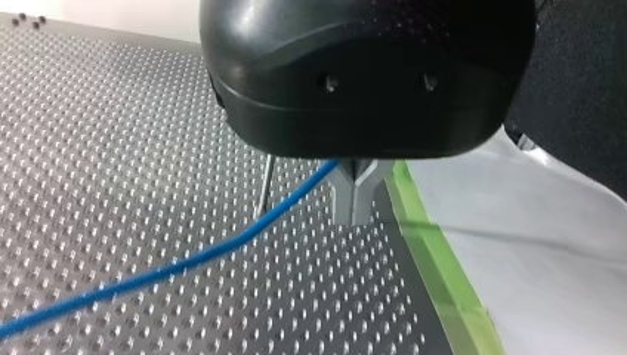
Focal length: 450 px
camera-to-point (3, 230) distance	37.5 cm.
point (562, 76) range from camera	77.0 cm.
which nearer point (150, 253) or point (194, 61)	Point (150, 253).
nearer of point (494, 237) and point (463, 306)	Point (463, 306).
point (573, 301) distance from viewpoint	46.3 cm.
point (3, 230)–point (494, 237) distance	49.2 cm.
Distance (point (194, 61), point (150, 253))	44.7 cm.
